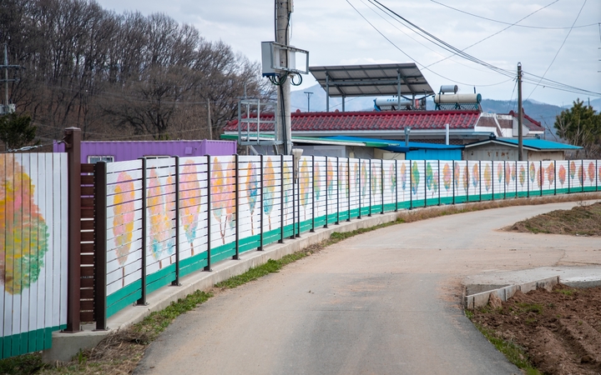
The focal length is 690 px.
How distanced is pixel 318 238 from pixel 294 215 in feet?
5.83

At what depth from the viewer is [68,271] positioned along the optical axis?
679 cm

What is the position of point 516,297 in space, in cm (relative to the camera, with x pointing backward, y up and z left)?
(-996, -159, -309)

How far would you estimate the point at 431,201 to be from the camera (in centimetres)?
3005

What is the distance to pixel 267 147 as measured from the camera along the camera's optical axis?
3566cm

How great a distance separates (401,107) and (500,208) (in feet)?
79.6

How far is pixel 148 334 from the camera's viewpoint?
757cm

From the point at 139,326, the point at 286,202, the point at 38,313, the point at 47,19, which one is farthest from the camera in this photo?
the point at 47,19

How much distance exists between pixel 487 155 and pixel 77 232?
39.1m

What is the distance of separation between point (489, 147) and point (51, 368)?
130 ft

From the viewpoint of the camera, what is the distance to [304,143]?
118 ft

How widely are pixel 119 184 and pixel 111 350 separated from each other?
182 cm

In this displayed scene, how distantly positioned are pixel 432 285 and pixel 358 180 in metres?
11.2

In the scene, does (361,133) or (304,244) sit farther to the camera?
(361,133)

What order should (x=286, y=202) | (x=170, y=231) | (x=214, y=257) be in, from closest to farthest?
(x=170, y=231) → (x=214, y=257) → (x=286, y=202)

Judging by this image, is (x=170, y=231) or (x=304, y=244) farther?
(x=304, y=244)

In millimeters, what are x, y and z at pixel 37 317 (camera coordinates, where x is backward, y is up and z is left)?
(-6527, -1220, 2474)

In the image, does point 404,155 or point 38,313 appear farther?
point 404,155

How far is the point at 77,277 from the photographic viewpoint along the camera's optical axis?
22.5ft

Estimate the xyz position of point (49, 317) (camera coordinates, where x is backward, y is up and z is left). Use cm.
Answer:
(-664, -125, 240)

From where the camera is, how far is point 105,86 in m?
69.1

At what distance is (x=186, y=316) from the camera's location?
8.70 m

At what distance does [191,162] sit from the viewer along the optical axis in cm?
1009
